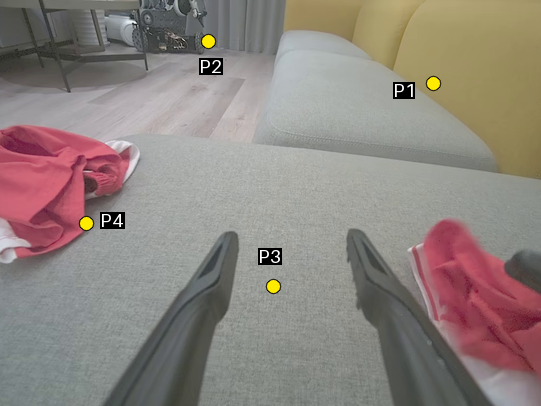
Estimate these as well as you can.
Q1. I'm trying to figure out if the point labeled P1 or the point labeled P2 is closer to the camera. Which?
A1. The point labeled P1

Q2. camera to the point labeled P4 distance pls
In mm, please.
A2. 260 millimeters

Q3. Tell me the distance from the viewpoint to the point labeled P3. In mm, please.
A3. 207 millimeters

